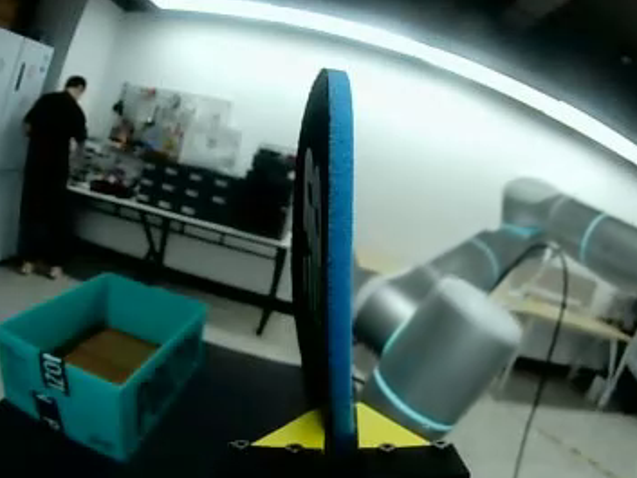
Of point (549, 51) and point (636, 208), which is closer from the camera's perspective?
point (549, 51)

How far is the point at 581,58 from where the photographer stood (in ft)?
8.417

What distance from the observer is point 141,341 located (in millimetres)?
853

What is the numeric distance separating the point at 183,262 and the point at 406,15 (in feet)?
9.402

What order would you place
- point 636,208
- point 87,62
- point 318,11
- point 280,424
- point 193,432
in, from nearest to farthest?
point 193,432 < point 280,424 < point 318,11 < point 87,62 < point 636,208

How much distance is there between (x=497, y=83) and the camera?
2.649 metres

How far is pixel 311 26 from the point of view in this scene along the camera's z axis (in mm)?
2705

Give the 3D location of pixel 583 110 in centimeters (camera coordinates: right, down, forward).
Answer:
(214.5, -109.9, 245.3)

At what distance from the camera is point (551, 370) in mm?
3346

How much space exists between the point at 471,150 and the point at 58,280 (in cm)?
370.3

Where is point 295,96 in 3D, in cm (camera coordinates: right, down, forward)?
(-21.0, -121.4, 309.0)

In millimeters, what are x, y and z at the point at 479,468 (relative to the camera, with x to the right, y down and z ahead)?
(902, 1302, 1747)

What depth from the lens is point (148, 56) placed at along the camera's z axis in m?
3.103

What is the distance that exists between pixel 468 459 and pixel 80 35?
4380 mm

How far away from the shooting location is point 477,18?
8.507 feet

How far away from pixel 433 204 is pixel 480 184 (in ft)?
1.571

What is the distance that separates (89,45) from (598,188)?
16.757 feet

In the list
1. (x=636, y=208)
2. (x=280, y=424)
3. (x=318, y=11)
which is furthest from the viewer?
(x=636, y=208)

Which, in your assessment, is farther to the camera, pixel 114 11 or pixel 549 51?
pixel 114 11

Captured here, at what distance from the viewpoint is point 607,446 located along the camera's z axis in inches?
79.70

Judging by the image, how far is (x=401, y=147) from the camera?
310.8 cm

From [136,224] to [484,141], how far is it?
328.3cm

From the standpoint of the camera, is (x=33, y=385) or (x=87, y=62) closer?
(x=33, y=385)
